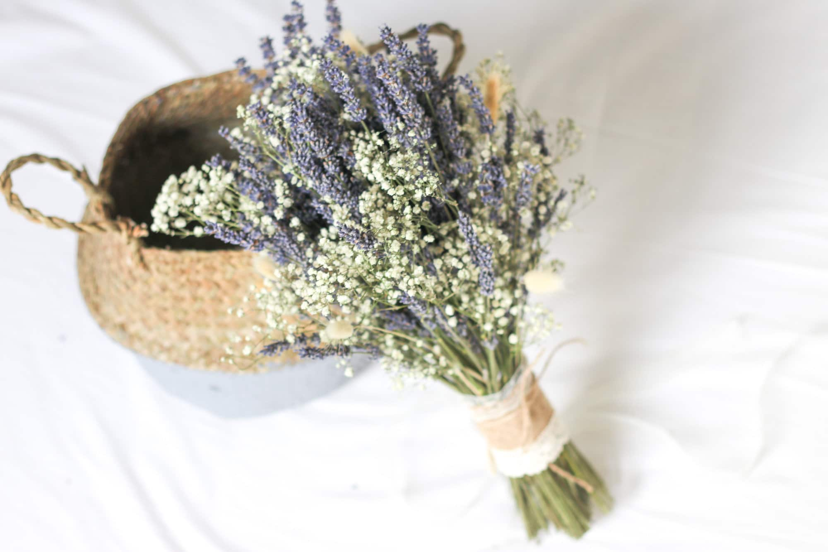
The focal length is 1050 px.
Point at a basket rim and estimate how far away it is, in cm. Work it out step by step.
Pixel: (125, 133)
Opposite edges: (141, 249), (174, 83)
Span in the image = sqrt((174 - 141)**2 + (249 - 83)**2) = 169 px
True span ~ 15.2 cm
Depth = focal length * true span / span in the image = 1050 * 15.2 / 169 = 94.4 cm
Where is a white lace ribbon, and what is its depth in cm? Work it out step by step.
Pixel: (532, 451)
Opposite edges: (498, 471), (568, 432)
Span in the image = sqrt((568 - 498)**2 + (471 - 432)**2) = 80 px
True span ~ 6.7 cm
Depth = focal length * true span / span in the image = 1050 * 6.7 / 80 = 87.9 cm
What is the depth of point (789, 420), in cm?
90.8
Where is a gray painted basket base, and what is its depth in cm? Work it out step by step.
Pixel: (248, 386)
Opposite edges: (160, 386), (366, 363)
Span in the image = sqrt((366 - 160)**2 + (386 - 363)**2) = 207 px
True span ~ 19.2 cm
Depth = focal length * true span / span in the image = 1050 * 19.2 / 207 = 97.4 cm
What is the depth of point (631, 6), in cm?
110.4
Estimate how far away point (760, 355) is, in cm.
93.7
